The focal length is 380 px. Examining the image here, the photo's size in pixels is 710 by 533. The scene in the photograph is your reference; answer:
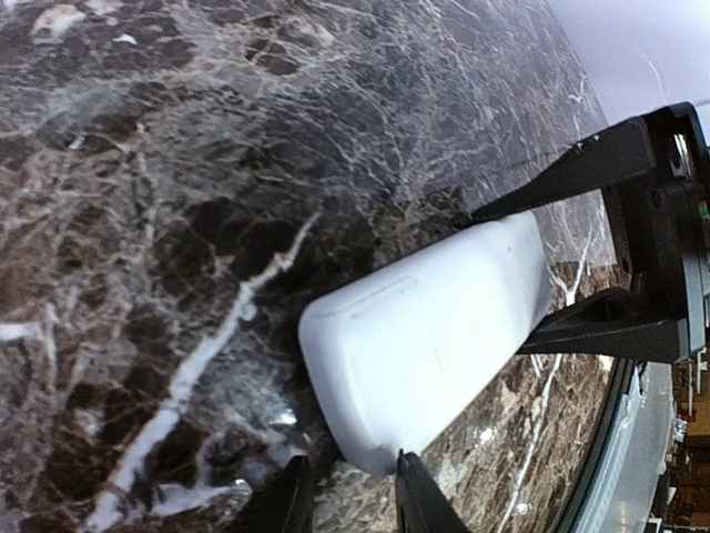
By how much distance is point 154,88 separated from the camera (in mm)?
86

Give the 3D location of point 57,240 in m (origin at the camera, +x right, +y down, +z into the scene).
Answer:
(-0.065, -0.006, 0.069)

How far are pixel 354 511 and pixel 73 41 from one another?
161 mm

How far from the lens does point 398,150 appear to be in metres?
0.14

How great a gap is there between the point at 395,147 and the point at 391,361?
83mm

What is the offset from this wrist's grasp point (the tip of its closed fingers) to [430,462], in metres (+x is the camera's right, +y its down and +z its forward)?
(0.029, 0.018, 0.034)

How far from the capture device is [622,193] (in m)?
0.14

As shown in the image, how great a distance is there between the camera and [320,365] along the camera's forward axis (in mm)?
87

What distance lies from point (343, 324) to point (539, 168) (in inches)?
8.06

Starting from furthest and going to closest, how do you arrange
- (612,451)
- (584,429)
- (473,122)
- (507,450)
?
(612,451) → (584,429) → (473,122) → (507,450)

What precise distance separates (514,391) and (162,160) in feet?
0.57

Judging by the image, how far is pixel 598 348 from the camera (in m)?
0.13

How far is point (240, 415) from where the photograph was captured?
89 mm

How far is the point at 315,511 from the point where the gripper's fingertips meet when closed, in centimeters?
2.1

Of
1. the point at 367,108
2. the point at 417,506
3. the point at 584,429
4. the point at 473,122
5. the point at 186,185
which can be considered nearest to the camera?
the point at 417,506

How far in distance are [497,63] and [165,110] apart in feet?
0.73

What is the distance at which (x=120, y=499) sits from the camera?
0.07 meters

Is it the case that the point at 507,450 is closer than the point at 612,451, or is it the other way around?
the point at 507,450

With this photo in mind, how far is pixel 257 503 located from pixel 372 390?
1.76 inches

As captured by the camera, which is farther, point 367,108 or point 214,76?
point 367,108

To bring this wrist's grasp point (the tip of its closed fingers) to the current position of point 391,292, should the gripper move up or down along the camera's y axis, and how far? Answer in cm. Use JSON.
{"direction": "up", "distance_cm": 4.8}

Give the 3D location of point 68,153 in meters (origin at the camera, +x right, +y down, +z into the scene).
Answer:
(-0.066, -0.027, 0.071)

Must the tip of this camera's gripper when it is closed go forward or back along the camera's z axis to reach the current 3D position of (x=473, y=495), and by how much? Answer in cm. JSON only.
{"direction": "forward", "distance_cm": 4.7}

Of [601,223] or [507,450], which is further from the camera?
[601,223]

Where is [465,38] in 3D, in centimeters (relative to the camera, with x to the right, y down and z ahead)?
(7.4, -14.1, 19.7)

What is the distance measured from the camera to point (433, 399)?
102 mm

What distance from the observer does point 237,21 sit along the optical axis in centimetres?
10.4
